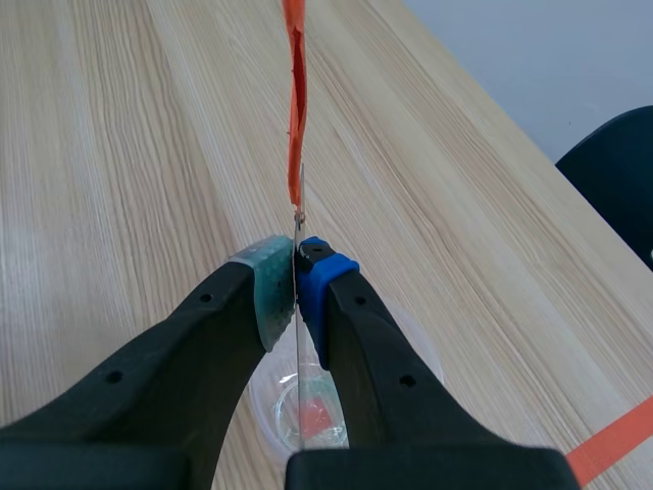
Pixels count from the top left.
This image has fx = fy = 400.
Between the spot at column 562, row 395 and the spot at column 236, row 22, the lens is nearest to the spot at column 562, row 395.
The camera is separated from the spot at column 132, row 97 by 37.4 centimeters.
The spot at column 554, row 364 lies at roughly 31.7 centimeters from the camera.
